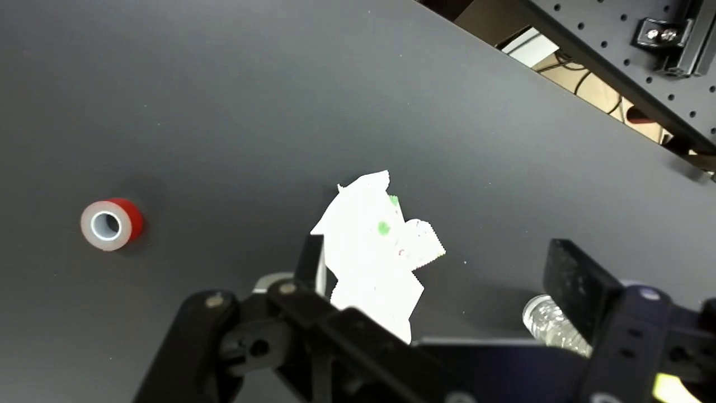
* **distance between the surface at 640,141 and the surface at 151,331:** 23 inches
* **distance between the surface at 478,240 and the surface at 239,239:** 10 inches
* **distance between the surface at 621,243 and the surface at 606,378:** 18 inches
* **the surface at 151,331 depth from viewpoint:** 19 inches
* **the surface at 478,240 camera range:** 18 inches
